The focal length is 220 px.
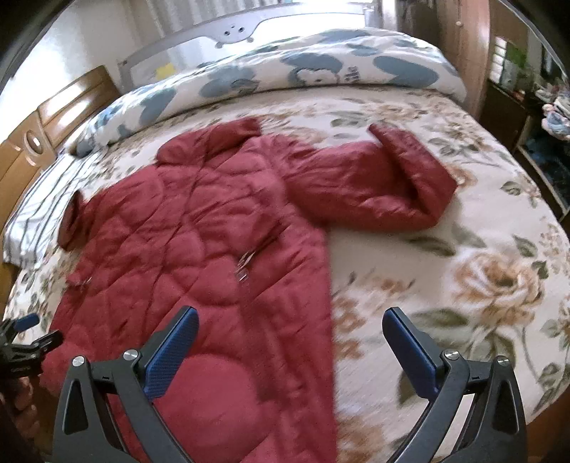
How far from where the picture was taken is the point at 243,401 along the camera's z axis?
0.155 metres

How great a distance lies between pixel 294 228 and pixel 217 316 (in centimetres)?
13.8

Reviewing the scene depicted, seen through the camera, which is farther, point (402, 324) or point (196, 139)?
point (196, 139)

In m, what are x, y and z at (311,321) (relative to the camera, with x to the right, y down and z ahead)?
(0.020, 0.071, 0.190)

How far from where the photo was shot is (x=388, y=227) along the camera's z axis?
248 millimetres

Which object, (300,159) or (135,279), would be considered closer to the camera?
(135,279)

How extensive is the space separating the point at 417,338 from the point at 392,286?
0.528ft

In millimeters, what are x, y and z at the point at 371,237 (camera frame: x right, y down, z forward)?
(105, -8, 269)

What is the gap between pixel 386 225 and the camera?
0.246m

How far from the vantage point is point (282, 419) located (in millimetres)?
141

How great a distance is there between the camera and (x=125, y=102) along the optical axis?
90.9 cm

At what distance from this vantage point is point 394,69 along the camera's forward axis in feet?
1.814

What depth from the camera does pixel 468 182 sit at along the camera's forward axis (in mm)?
281

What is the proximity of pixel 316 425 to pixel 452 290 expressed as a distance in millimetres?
201

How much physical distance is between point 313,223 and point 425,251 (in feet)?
0.490

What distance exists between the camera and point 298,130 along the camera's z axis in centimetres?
46.7

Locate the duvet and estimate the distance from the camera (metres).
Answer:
(320, 67), 0.595 metres

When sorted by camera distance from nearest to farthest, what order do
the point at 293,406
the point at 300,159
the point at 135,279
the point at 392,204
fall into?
the point at 293,406
the point at 392,204
the point at 135,279
the point at 300,159
